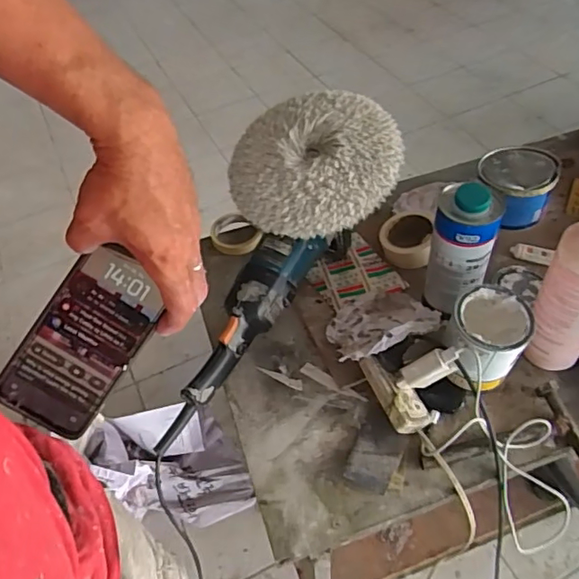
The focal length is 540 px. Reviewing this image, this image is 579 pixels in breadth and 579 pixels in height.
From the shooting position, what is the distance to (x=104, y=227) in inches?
14.98

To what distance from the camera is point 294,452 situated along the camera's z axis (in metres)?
0.741

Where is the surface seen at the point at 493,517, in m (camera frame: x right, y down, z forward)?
(0.436, 0.488, 1.162)

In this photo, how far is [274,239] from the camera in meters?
0.827

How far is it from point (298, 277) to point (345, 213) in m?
0.134

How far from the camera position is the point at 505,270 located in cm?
92.7

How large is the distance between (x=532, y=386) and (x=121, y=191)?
659mm

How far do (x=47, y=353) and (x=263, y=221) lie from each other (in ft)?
1.339

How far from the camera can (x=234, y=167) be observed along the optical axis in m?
0.849

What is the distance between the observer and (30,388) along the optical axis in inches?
17.45

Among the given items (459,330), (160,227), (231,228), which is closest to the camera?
(160,227)

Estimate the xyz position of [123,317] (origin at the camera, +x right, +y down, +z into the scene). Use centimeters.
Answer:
(-13.7, 2.3, 44.9)

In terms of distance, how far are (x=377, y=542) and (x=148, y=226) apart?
996 millimetres

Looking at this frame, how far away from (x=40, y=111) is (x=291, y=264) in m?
2.282

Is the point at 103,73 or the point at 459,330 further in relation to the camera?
the point at 459,330

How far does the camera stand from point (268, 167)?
808mm

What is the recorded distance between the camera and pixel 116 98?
0.340 metres

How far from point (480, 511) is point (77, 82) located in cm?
116.3

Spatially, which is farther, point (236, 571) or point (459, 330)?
point (236, 571)

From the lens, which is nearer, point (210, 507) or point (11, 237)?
point (210, 507)

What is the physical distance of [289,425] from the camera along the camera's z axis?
0.768 metres

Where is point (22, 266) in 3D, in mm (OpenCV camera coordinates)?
(-1013, -87, 2061)

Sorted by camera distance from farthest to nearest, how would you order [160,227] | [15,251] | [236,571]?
[15,251] → [236,571] → [160,227]
